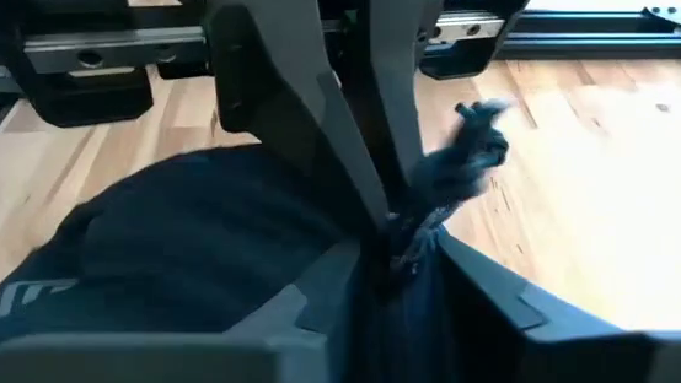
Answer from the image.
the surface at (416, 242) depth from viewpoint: 9.8 centimetres
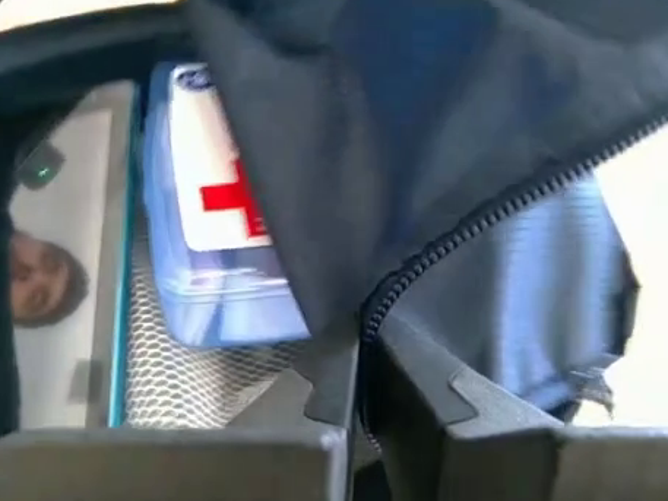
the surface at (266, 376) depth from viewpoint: 21.7 centimetres
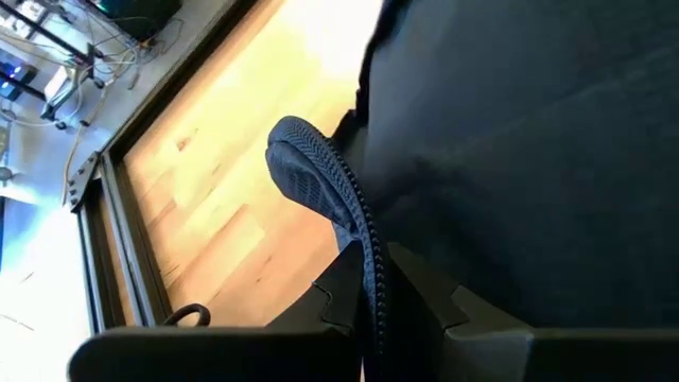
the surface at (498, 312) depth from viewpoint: 6.2 centimetres
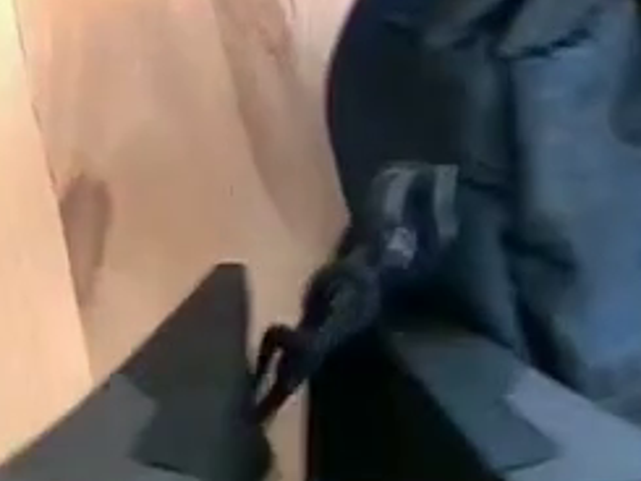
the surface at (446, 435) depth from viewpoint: 7.0 centimetres
